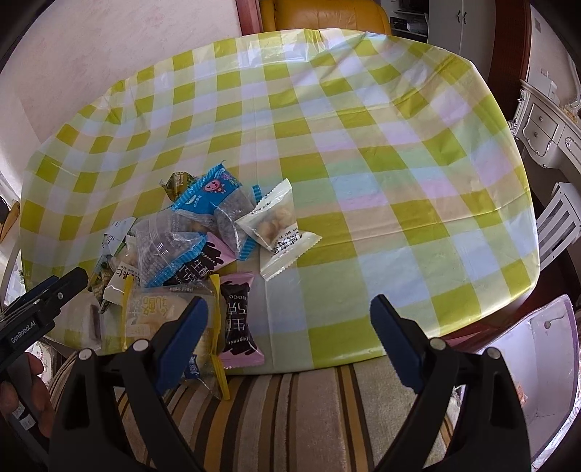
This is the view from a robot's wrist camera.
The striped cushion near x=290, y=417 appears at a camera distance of 11 cm.
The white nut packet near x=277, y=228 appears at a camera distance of 19 cm.
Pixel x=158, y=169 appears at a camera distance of 33 cm.
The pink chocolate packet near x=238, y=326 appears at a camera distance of 15 cm.
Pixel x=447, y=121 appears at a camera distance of 25 cm.
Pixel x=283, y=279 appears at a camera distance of 20 cm.
